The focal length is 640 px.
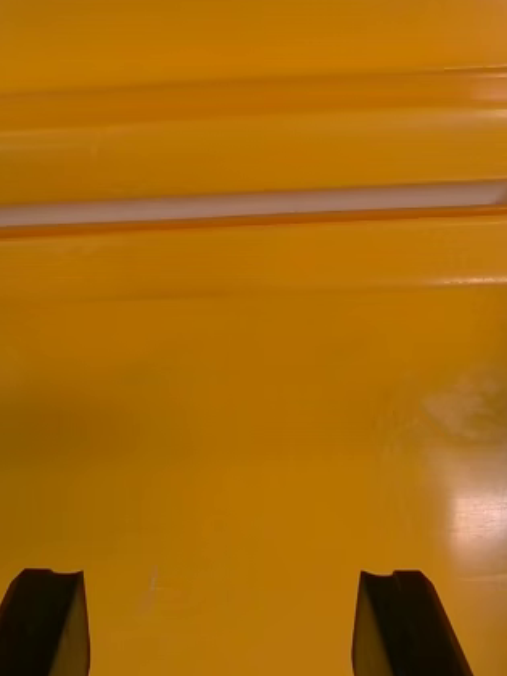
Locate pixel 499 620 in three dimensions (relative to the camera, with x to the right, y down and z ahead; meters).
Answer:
(0.095, 0.109, 0.259)

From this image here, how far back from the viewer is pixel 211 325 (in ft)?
0.673

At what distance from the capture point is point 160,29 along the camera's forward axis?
16.9 cm

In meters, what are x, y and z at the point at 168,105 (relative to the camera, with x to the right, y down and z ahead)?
(-0.021, -0.058, 0.153)

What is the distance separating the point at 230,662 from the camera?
265 millimetres

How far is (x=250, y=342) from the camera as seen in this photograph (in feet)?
0.682

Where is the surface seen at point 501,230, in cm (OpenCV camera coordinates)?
(5.0, -2.2, 12.9)

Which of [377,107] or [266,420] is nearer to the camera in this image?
[377,107]

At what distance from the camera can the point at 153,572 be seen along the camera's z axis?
24.5 centimetres

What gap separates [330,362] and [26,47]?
0.438ft

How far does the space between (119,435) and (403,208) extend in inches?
5.24

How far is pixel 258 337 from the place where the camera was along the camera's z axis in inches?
8.16

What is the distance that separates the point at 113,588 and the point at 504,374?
0.163 meters

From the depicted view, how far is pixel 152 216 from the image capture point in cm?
12.9

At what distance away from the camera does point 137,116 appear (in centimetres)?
12.6

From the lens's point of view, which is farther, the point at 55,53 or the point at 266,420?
the point at 266,420

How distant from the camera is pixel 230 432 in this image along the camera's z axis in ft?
0.727

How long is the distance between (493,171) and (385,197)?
0.069ft

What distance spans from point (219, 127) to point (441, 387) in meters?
0.132

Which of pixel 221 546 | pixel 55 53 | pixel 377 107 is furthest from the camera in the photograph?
pixel 221 546

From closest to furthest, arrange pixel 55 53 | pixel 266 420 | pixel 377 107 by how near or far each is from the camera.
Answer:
pixel 377 107 < pixel 55 53 < pixel 266 420

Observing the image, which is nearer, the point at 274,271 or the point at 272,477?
the point at 274,271

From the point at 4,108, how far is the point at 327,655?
0.234 m
